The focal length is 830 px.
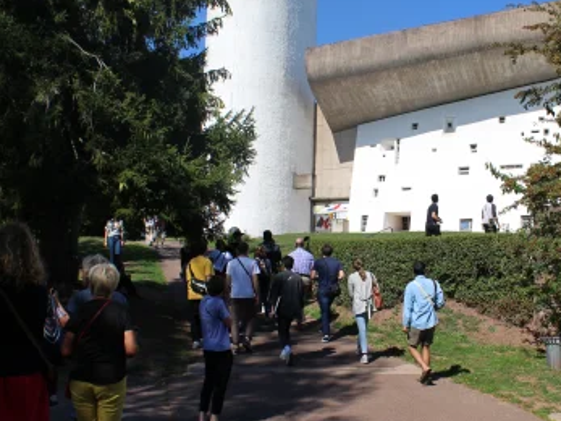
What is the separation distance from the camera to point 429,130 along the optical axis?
35777 millimetres

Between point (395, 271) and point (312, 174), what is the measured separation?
2389 centimetres

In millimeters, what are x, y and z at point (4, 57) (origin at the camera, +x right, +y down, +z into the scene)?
(-4152, -2304, 13078)

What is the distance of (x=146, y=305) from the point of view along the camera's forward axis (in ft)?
54.4

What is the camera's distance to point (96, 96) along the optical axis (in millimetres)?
13219

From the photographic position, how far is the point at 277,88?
3855 centimetres

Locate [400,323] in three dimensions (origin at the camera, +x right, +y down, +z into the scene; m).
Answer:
(2.29, 2.15, 15.74)

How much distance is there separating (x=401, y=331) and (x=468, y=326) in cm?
125

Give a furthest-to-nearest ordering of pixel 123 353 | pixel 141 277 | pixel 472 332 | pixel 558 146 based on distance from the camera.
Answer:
pixel 141 277, pixel 472 332, pixel 558 146, pixel 123 353

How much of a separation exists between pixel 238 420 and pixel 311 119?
3275 cm

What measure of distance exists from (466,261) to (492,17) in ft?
56.4

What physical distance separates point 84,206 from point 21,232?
9830mm

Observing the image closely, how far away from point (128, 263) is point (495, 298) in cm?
1363

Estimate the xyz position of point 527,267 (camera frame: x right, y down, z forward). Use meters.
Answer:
(3.78, 0.88, 12.41)

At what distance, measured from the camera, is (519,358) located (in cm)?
1255

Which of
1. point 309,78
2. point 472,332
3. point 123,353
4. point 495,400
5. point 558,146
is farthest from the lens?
point 309,78

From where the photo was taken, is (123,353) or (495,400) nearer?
(123,353)

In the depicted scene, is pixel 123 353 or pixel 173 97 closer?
pixel 123 353

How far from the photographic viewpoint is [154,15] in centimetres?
1478

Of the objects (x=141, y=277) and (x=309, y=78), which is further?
(x=309, y=78)

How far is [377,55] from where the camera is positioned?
112 feet

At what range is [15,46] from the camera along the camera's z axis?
1315 centimetres

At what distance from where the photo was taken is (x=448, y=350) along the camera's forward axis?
13512 mm
